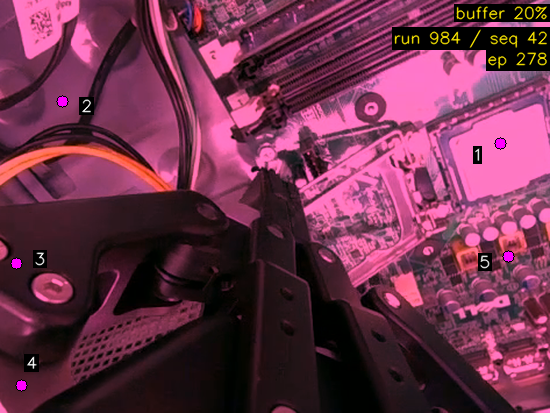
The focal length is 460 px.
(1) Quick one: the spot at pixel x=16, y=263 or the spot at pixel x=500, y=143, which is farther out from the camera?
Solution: spot at pixel x=500, y=143
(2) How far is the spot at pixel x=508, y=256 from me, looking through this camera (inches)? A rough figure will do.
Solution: 9
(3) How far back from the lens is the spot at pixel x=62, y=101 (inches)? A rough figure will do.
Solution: 8
